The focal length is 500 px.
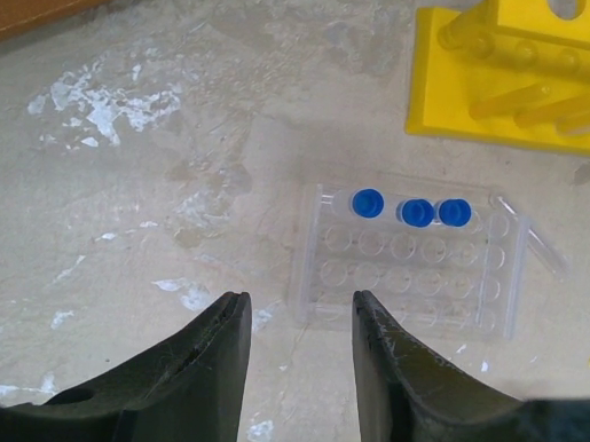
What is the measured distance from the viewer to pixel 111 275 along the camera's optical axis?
0.927ft

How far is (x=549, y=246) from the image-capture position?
0.326 meters

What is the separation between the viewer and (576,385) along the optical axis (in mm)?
334

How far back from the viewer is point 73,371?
282 millimetres

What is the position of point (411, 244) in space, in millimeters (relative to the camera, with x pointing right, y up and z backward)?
(74, -15, -309)

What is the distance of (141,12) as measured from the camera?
27.9 cm

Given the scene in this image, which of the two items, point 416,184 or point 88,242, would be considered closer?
point 88,242

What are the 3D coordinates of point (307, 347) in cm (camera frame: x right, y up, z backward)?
(0.8, -7.7, -30.2)

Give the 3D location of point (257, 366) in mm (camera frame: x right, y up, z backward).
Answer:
(-22, -87, -298)

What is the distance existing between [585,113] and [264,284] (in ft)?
0.713

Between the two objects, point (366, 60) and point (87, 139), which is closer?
point (87, 139)

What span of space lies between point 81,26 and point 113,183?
0.087 metres

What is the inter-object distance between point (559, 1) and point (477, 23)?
4.2 cm

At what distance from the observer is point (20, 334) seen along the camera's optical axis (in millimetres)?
276

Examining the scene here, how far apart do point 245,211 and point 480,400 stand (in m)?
0.231

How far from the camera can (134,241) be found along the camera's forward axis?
0.284 m

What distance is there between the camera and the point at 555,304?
1.078ft

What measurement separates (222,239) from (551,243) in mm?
220

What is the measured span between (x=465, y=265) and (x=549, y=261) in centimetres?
6.3

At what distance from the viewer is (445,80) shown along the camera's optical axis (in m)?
0.295

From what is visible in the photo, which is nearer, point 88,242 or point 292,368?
point 88,242
